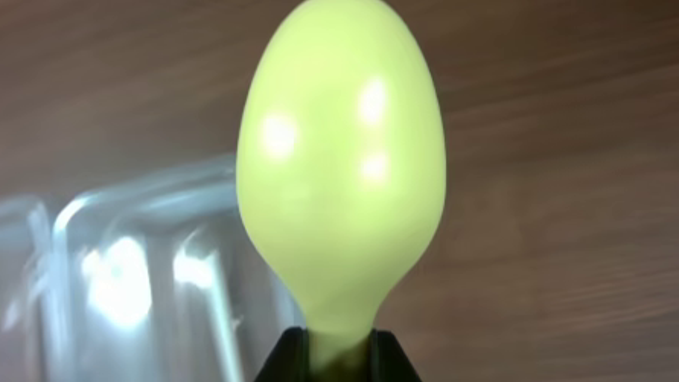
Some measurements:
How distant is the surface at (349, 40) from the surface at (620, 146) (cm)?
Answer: Somewhere around 26.4 centimeters.
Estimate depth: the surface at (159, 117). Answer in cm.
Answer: Roughly 38.0 centimeters from the viewpoint.
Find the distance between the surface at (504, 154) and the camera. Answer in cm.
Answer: 31.1 centimeters.
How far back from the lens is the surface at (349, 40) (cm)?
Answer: I'd estimate 9.0 centimeters.
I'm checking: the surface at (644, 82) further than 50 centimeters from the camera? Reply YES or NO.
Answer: NO
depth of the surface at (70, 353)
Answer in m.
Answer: Looks like 0.377 meters.
